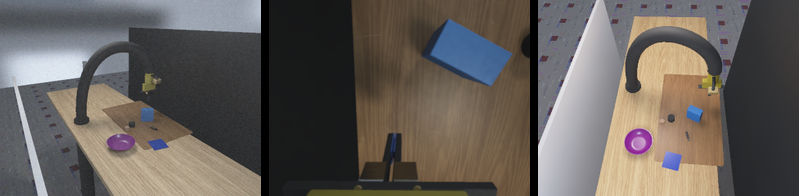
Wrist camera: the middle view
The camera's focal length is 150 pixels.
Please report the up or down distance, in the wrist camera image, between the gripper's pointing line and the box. Up 3.4 inches.
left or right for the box Right.
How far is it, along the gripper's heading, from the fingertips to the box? 0.2 inches.
